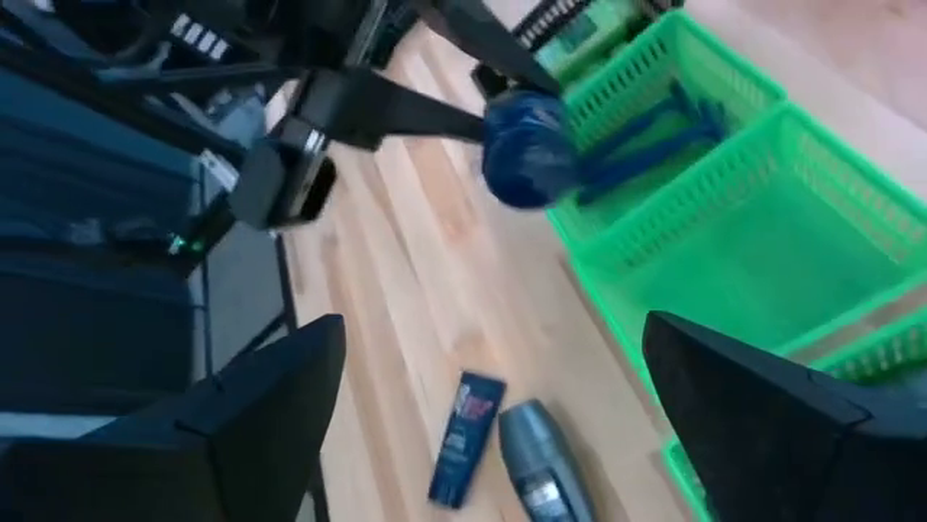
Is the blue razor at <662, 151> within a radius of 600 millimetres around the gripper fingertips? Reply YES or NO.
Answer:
YES
